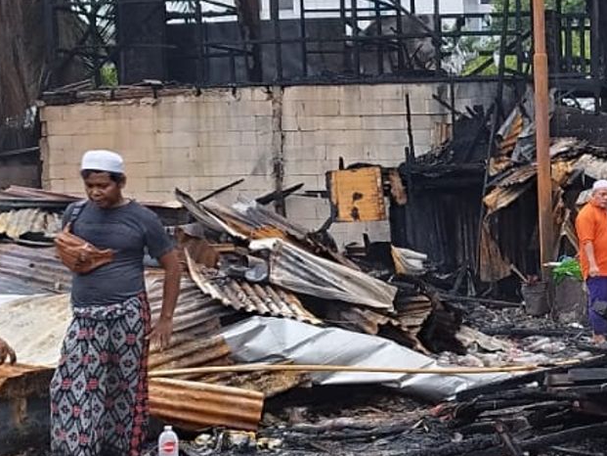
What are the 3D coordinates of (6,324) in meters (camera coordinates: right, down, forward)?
(-2.07, 0.67, 8.72)

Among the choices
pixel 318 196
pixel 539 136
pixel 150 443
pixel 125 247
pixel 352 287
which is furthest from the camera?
pixel 318 196

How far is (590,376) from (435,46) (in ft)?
38.8

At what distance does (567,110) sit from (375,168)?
2.59 m

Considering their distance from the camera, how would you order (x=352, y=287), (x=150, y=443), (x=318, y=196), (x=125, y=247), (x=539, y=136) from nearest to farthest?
(x=125, y=247) → (x=150, y=443) → (x=352, y=287) → (x=539, y=136) → (x=318, y=196)

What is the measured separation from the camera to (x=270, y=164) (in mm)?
16993

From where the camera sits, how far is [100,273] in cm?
611

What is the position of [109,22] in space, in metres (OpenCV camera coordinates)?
(-3.21, -3.40, 20.85)

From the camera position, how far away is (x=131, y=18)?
2012 centimetres

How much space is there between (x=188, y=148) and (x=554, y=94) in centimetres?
504

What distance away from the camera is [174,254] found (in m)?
6.34

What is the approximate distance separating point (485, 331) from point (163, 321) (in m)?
7.02

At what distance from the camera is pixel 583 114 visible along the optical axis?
15.7 metres

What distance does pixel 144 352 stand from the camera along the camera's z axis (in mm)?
6235

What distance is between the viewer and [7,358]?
574 cm

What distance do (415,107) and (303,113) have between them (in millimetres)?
1523

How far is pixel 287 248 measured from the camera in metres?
9.82

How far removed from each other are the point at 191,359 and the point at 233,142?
8917mm

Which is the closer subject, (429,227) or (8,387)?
(8,387)

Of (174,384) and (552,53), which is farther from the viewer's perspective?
(552,53)

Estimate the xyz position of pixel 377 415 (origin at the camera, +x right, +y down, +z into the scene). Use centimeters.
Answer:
(52, 131, 865)

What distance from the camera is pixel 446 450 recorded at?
21.5ft

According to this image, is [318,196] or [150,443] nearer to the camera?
[150,443]
